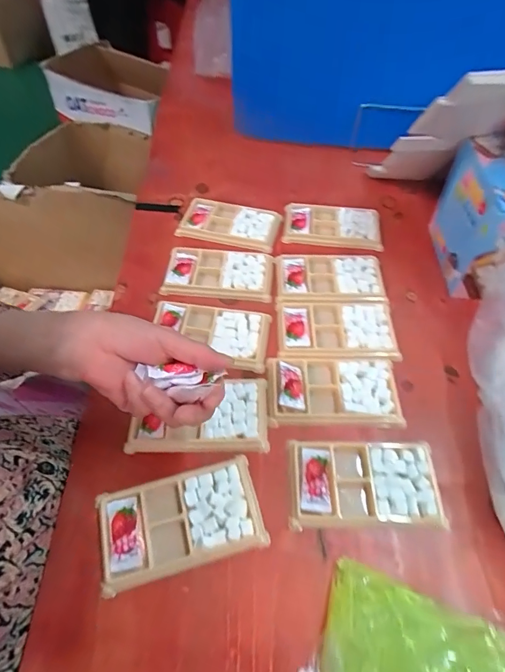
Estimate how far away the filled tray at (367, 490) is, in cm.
37.3
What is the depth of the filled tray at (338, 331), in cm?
47.5
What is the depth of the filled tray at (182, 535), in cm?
35.6
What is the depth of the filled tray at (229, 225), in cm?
58.1
